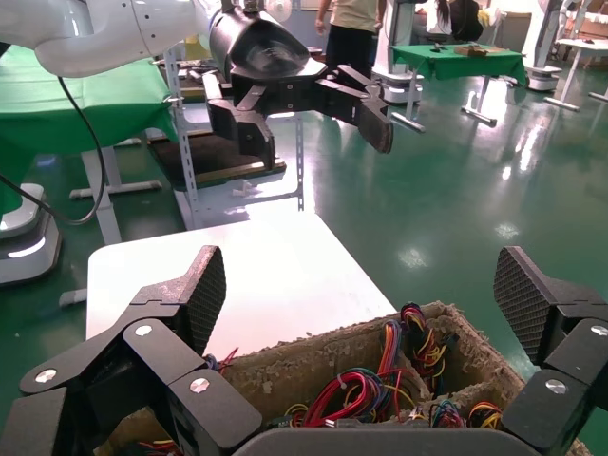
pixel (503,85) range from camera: 458.8 cm
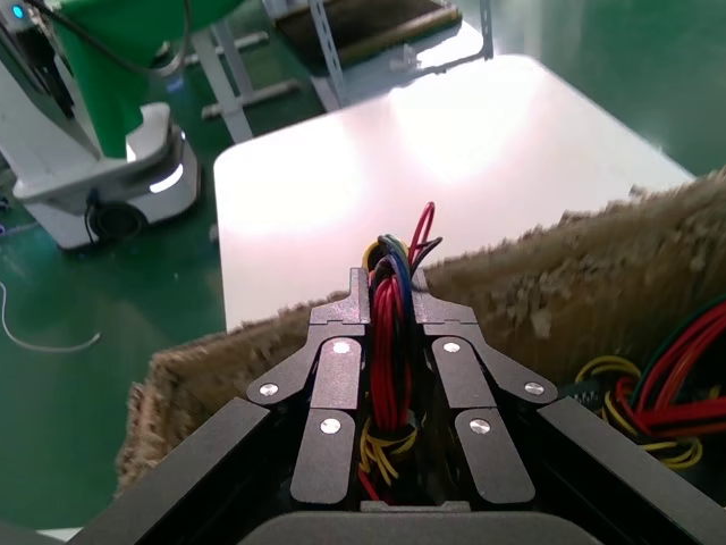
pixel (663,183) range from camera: 57.5 cm
